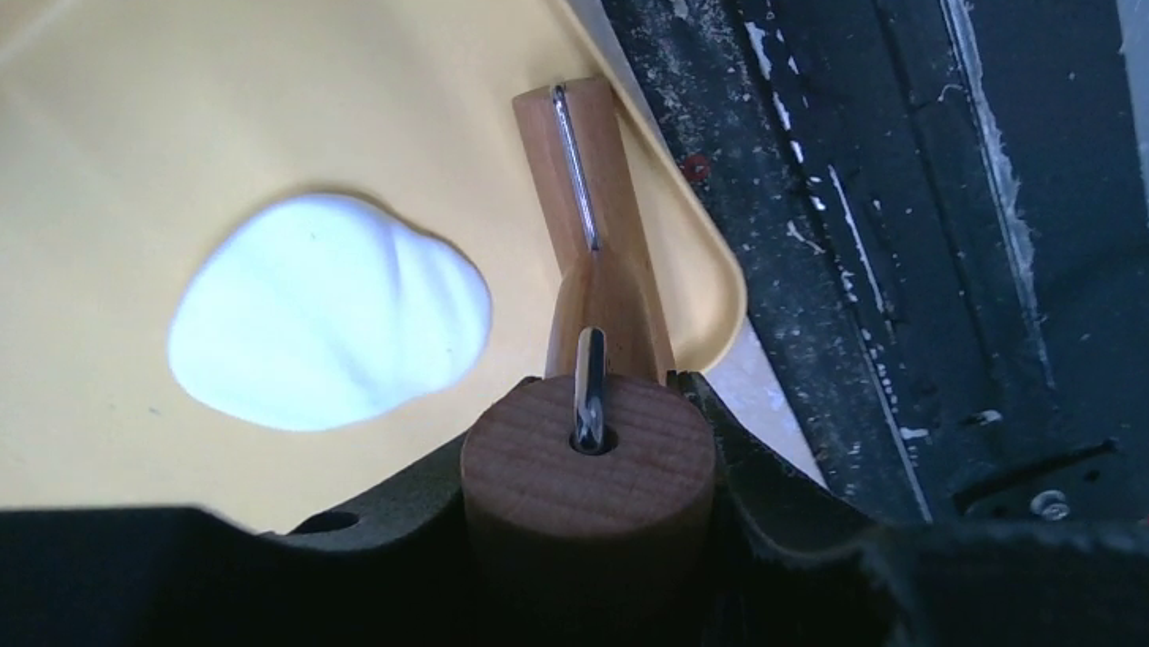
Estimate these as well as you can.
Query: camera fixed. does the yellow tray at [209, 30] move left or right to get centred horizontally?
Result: right
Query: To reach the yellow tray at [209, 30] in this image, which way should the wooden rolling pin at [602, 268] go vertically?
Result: up
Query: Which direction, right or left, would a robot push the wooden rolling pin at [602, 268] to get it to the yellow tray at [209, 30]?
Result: left
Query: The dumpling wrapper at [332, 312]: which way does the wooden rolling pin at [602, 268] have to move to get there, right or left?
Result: left
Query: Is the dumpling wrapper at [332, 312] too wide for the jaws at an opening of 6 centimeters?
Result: yes
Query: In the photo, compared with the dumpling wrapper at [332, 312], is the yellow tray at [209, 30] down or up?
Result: up
